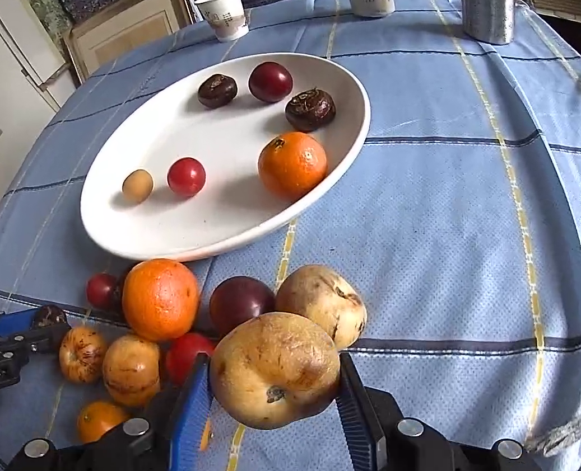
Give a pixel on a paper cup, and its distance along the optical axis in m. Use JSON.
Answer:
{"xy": [224, 14], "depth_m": 0.451}

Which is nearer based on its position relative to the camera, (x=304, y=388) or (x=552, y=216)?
(x=304, y=388)

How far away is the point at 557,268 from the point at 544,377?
6.9 centimetres

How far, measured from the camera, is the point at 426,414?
0.476 feet

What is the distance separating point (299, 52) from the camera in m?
0.396

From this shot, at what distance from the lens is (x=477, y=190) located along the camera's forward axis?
0.700 ft

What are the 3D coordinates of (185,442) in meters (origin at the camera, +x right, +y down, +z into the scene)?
(-0.025, 0.050, 0.070)

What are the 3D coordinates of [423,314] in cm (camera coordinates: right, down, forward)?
(7.4, 4.2, 17.6)

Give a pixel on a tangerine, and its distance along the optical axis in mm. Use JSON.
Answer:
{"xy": [293, 165], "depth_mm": 205}

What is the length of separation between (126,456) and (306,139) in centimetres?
19.3

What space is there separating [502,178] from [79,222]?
0.387 metres

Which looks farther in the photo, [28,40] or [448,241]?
[28,40]

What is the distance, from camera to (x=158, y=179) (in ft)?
0.961

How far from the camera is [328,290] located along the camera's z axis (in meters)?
0.158

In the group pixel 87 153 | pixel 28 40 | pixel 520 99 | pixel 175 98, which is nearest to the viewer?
pixel 520 99

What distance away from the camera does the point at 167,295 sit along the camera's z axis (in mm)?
167

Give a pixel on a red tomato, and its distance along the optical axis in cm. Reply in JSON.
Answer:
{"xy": [186, 178], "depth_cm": 24.8}

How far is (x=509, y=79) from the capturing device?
267mm

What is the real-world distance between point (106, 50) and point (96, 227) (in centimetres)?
143.3

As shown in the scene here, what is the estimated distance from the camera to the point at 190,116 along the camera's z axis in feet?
1.129

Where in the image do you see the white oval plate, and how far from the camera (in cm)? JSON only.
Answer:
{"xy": [104, 229], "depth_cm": 24.4}
